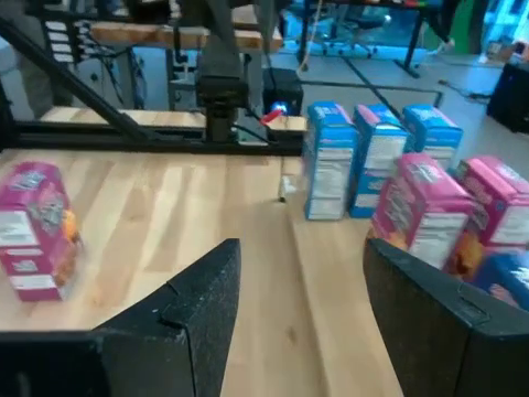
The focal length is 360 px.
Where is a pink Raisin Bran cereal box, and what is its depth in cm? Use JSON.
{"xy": [20, 215], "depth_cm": 30.4}
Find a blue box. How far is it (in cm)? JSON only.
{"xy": [519, 277], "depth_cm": 21.0}
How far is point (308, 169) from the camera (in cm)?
43.3
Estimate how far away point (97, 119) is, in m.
0.701
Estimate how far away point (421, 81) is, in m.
3.827
